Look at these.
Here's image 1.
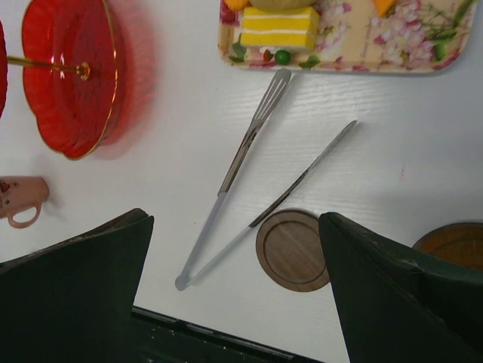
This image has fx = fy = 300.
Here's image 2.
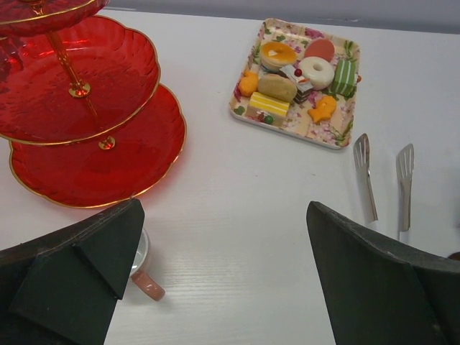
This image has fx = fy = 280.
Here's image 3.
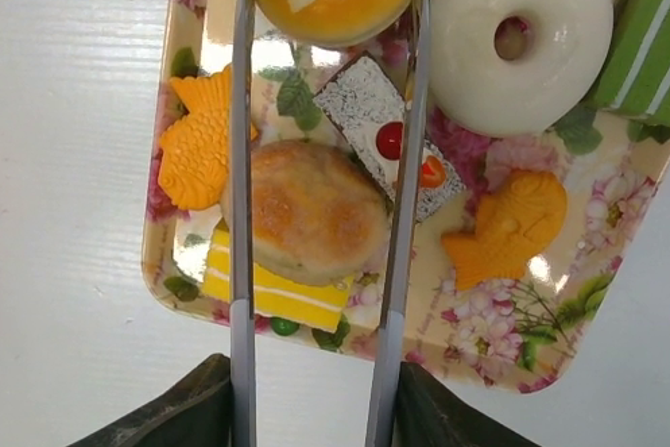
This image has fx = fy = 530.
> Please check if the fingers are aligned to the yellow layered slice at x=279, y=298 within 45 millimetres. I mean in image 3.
No
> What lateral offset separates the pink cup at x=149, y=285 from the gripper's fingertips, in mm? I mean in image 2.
78 left
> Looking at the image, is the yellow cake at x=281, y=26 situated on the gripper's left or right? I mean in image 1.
right
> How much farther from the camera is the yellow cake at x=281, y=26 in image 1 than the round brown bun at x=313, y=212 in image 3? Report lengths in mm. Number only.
62
